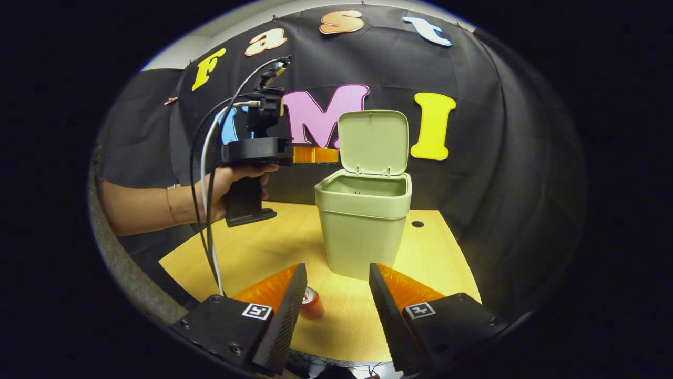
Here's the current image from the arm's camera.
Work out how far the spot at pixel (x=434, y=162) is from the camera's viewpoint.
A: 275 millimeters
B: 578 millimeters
B: 578 millimeters

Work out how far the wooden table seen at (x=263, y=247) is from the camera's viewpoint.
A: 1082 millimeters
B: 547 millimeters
B: 547 millimeters

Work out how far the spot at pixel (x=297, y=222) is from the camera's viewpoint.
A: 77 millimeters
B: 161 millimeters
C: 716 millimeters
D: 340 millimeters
C: 716 millimeters

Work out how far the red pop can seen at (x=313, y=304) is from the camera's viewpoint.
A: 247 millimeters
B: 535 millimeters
A: 247 millimeters

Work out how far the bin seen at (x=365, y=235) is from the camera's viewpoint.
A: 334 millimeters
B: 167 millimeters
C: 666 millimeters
A: 334 millimeters

